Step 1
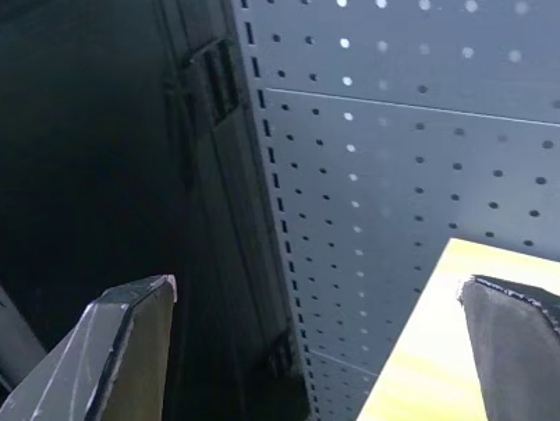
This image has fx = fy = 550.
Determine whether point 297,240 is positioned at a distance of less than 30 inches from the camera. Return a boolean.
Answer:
True
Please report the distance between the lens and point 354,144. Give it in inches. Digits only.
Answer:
17.0
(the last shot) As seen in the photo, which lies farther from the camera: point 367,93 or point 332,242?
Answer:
point 332,242
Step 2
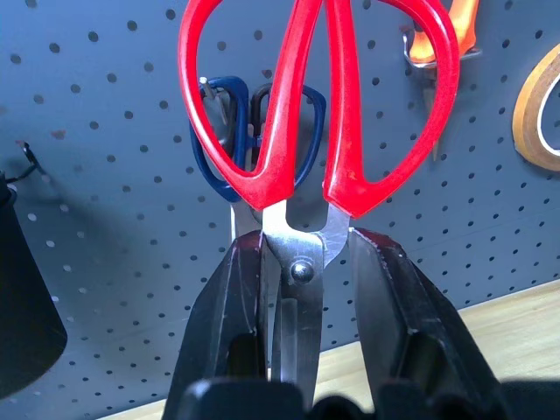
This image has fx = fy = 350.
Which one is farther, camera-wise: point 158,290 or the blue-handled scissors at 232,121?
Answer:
point 158,290
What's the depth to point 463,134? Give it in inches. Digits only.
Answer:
10.6
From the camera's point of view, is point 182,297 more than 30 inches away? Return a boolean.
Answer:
False
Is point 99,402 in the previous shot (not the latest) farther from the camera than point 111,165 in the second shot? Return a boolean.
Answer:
False
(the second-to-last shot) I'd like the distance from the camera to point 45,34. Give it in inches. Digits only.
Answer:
16.5
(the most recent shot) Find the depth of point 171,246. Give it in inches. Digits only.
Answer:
11.0
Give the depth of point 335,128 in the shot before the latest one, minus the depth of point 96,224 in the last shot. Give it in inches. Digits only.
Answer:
6.7
